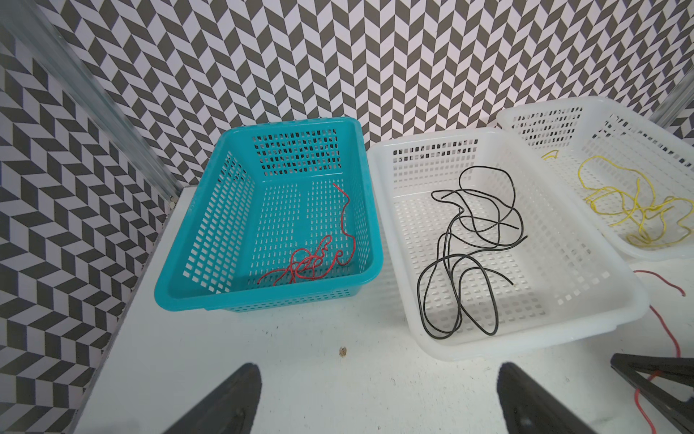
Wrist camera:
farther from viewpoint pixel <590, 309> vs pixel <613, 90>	pixel <613, 90>
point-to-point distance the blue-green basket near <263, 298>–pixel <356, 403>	16.7 centimeters
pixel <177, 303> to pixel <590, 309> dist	50.5 centimeters
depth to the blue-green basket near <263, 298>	28.5 centimeters
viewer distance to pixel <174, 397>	31.6 centimeters
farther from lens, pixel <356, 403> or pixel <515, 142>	pixel <515, 142>
